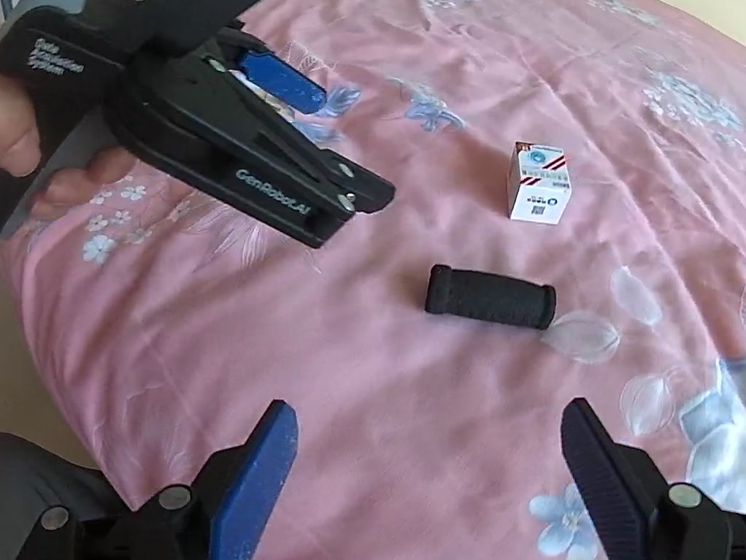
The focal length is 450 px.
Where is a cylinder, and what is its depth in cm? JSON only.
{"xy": [490, 300], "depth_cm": 28.5}
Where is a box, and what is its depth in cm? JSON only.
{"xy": [539, 180], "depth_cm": 34.6}
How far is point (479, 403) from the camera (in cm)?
25.7
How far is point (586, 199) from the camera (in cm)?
40.5
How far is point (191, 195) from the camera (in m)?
0.333
